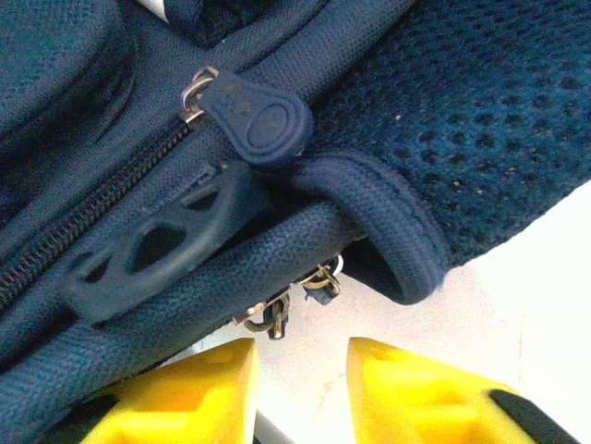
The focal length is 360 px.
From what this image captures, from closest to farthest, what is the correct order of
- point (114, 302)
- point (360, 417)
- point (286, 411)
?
1. point (114, 302)
2. point (360, 417)
3. point (286, 411)

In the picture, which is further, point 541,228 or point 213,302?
point 541,228

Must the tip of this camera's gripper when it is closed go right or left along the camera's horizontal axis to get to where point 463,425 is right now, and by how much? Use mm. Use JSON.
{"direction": "right", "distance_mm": 25}

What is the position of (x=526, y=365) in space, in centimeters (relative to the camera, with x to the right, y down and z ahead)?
(12.8, 8.1, 20.0)

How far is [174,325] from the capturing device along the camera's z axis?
0.06 m

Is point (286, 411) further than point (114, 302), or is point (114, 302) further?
point (286, 411)

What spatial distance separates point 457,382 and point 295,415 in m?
0.14

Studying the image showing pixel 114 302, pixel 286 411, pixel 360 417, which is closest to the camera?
pixel 114 302

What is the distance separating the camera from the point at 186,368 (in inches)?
2.92

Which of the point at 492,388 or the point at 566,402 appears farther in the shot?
the point at 566,402

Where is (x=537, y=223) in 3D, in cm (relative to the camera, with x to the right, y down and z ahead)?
(14.8, 0.2, 22.0)

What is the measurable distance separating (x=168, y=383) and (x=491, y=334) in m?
0.19

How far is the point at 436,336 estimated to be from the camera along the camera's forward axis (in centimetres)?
20.0

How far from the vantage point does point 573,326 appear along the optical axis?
0.21 m

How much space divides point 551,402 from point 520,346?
3.2 cm

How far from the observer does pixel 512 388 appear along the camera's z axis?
0.20m

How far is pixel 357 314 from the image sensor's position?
0.20 m

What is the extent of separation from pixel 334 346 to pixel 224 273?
146mm

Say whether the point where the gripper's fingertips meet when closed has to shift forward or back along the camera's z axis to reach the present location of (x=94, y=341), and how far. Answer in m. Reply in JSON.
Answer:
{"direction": "back", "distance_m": 0.033}

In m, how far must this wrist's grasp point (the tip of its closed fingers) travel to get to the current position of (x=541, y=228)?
0.20

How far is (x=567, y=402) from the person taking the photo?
0.20 m

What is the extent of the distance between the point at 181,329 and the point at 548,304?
0.736ft

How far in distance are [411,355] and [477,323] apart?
14.9 centimetres

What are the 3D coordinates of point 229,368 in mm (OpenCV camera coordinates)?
(-14, 30, 74)

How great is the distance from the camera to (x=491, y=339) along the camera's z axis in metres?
0.20

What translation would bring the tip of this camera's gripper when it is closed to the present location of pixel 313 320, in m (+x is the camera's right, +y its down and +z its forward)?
(0.008, 0.019, 0.102)

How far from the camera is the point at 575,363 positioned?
203 mm
